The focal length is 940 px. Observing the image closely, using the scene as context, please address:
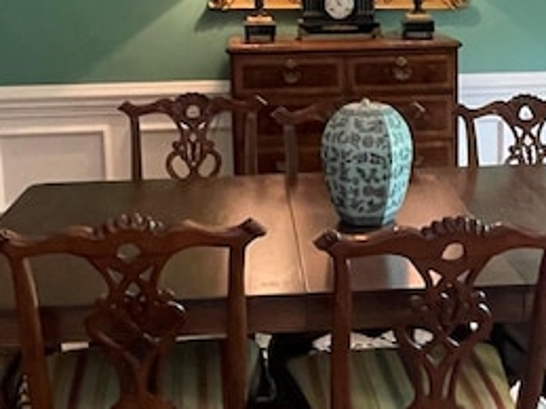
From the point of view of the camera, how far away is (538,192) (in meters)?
2.88

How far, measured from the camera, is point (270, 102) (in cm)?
413

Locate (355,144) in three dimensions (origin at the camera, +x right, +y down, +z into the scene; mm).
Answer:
(214, -157, 2441)

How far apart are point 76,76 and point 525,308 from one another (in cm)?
296

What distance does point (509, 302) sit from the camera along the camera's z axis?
7.05 ft

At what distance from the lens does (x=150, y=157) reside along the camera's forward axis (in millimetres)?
4641

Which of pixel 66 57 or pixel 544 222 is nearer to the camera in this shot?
pixel 544 222

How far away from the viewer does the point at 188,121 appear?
341 cm

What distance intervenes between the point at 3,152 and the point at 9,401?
234 centimetres

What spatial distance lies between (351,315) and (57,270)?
0.75 m

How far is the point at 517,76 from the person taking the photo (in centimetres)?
456

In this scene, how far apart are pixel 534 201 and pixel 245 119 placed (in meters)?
1.19

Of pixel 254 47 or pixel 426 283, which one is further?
pixel 254 47

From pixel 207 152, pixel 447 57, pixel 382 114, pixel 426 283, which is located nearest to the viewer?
pixel 426 283

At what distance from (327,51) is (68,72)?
1294 mm

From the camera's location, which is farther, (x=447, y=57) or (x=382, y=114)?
(x=447, y=57)

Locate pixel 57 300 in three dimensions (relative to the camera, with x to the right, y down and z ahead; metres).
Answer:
(-0.47, 0.20, 2.16)

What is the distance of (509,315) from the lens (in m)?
2.17

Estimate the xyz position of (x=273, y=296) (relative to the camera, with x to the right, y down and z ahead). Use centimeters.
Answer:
(0, 20, 214)

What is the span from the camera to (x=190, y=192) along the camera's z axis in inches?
119

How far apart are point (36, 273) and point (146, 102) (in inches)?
91.6

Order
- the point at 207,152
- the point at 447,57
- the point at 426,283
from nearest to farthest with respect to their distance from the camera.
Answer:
the point at 426,283 < the point at 207,152 < the point at 447,57

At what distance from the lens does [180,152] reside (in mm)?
3435
